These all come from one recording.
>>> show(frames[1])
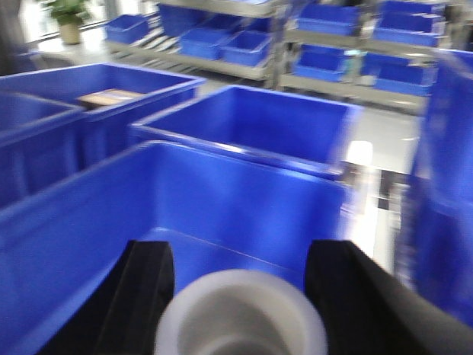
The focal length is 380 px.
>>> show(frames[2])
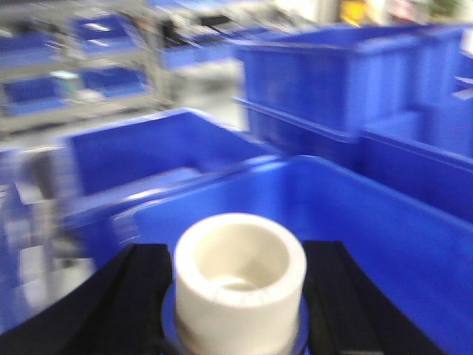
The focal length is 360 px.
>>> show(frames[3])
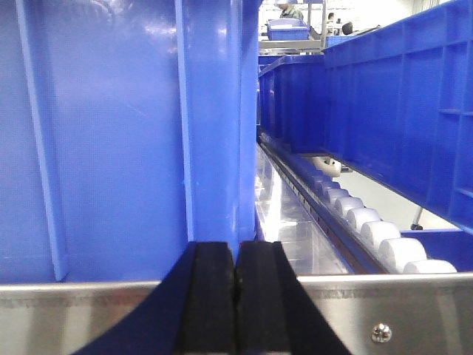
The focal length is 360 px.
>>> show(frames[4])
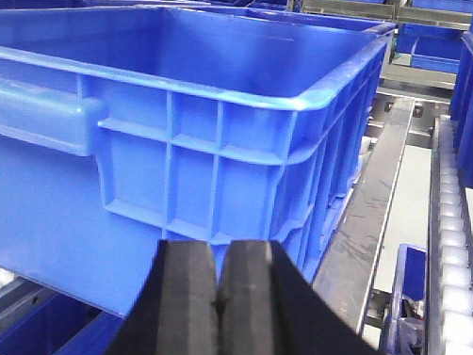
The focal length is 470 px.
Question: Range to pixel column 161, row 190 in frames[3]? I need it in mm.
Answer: Approx. 203 mm

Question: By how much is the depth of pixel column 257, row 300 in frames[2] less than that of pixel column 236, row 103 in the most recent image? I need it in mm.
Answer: 127 mm

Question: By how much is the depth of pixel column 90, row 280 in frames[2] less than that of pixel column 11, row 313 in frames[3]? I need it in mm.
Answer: 102 mm

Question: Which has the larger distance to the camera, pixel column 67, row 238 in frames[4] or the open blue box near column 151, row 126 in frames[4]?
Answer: Pixel column 67, row 238 in frames[4]

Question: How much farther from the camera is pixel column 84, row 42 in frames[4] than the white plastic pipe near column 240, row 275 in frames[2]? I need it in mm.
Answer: 394 mm

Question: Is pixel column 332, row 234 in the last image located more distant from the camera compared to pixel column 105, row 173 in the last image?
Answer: Yes

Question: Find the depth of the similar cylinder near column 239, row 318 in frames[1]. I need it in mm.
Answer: Approx. 111 mm

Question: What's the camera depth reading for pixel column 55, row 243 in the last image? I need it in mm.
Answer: Approx. 302 mm

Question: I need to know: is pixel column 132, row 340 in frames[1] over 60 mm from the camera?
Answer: Yes

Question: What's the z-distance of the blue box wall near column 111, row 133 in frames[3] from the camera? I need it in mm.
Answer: Approx. 187 mm

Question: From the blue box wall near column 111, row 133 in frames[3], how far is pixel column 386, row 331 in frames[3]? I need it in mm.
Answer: Approx. 179 mm

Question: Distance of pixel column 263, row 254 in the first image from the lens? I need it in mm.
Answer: Approx. 604 mm

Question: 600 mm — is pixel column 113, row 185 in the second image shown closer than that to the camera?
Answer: No

